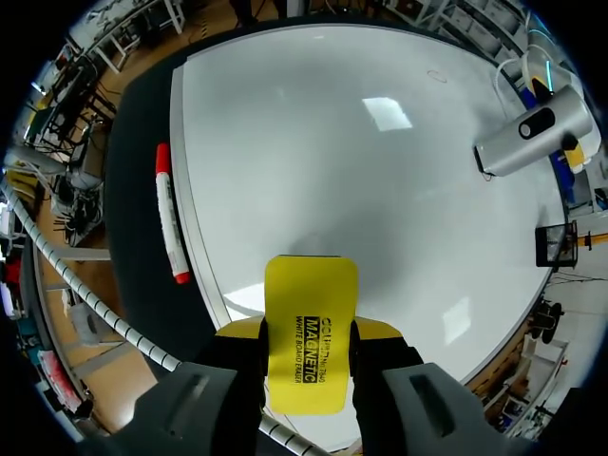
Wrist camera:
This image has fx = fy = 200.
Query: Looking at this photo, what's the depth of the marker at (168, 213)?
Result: approximately 151 mm
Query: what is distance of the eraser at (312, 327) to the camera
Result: approximately 93 mm
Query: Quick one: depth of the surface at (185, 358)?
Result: approximately 142 mm
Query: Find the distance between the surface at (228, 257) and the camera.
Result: approximately 153 mm
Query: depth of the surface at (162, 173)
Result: approximately 154 mm
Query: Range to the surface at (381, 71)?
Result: approximately 184 mm
